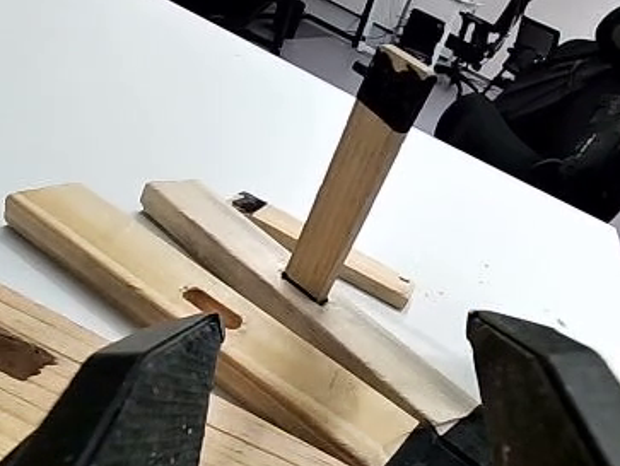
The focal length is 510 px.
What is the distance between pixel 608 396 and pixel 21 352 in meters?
0.18

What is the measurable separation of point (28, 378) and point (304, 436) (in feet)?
0.33

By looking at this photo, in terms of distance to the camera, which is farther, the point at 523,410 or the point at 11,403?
the point at 11,403

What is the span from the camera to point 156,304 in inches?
8.75

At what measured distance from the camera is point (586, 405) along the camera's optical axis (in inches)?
2.31

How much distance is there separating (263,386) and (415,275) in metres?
0.20

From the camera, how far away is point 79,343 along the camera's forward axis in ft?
0.61

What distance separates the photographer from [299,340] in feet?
0.76

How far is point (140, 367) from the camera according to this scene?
2.68 inches

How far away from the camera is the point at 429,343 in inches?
12.18

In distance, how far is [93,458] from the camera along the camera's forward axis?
5.5cm

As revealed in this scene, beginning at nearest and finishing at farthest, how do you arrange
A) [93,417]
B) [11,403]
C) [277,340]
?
[93,417] → [11,403] → [277,340]

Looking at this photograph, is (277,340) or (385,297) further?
(385,297)

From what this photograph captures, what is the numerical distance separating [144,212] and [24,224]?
76mm

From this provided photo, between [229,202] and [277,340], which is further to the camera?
[229,202]

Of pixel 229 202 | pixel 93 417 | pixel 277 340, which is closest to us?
pixel 93 417

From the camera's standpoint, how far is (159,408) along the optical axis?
0.235ft

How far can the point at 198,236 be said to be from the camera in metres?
0.28

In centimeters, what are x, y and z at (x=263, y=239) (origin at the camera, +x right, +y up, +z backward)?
(-2.5, -0.4, -28.9)

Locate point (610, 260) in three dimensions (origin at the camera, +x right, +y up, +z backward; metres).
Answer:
(0.331, -0.030, -0.559)

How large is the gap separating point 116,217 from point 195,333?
0.623ft

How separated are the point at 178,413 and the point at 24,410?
0.352ft

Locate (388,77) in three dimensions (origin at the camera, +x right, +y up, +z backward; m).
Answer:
(0.032, 0.062, -0.216)
